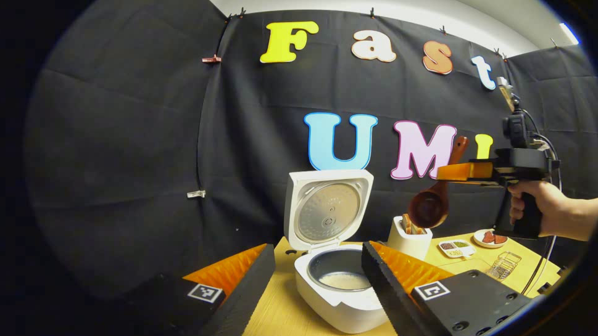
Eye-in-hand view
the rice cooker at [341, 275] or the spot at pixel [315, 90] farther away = spot at pixel [315, 90]
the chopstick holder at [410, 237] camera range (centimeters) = 53.6
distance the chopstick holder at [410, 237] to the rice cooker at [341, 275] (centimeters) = 26.3
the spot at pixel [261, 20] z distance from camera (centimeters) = 80.1
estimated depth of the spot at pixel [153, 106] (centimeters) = 56.1
